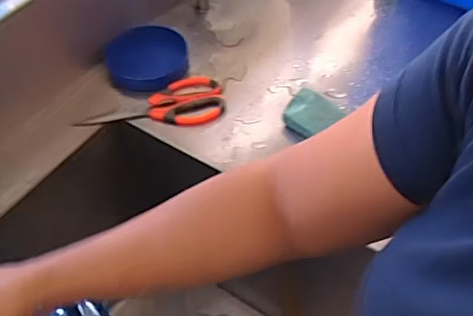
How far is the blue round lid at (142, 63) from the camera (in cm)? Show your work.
Edge pixels: (105, 59), (188, 59)
Physical size ~ 12.3 cm
Apparent size = 188 - 105 = 83 px
Focal length ~ 520 px
Depth = focal length * physical size / apparent size = 520 * 12.3 / 83 = 77.1 cm
